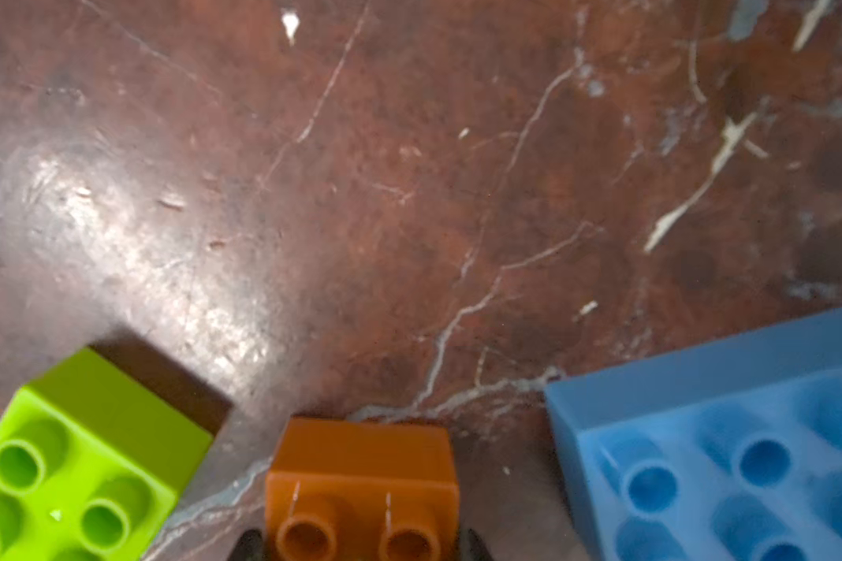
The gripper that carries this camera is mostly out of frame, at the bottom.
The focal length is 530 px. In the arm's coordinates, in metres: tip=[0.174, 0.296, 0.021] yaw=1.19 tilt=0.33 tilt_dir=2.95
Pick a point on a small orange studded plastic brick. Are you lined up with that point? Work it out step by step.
Small orange studded plastic brick: at (361, 484)
Going straight down, the gripper lands at: (358, 551)
Offset right in the picture ~ 0.001 m
Offset up in the picture ~ 0.016 m
Picture right, in the arm's axes = (cos(yaw), sin(yaw)) = (cos(1.19), sin(1.19)) = (0.372, 0.928)
Picture up, in the arm's axes = (-sin(yaw), cos(yaw)) = (-0.928, 0.372)
Move = offset right * picture right + offset up * picture up = 0.001 * (0.372, 0.928) + 0.016 * (-0.928, 0.372) = (-0.014, 0.007) m
New position = tip + move = (0.174, 0.296) + (-0.014, 0.007) = (0.160, 0.303) m
Distance to move = sqrt((-0.014)**2 + 0.007**2) = 0.016 m
Lined up (within 0.02 m)? 0.016 < 0.02, so yes
